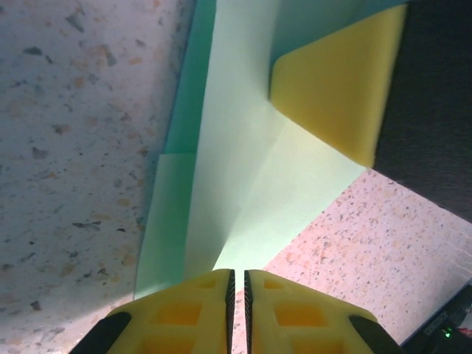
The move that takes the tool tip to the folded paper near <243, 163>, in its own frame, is 0.1 centimeters right, 3.2 centimeters up and 2.2 centimeters forward.
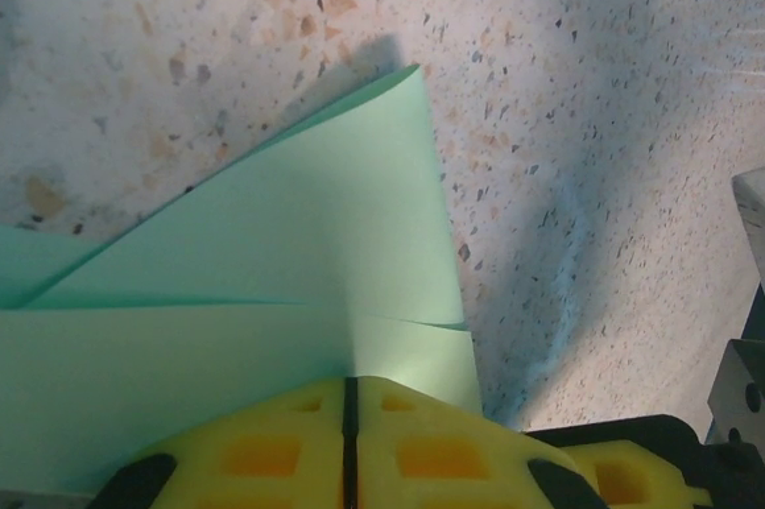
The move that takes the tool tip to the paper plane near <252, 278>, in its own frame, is 1.4 centimeters left, 3.2 centimeters up and 0.8 centimeters back.
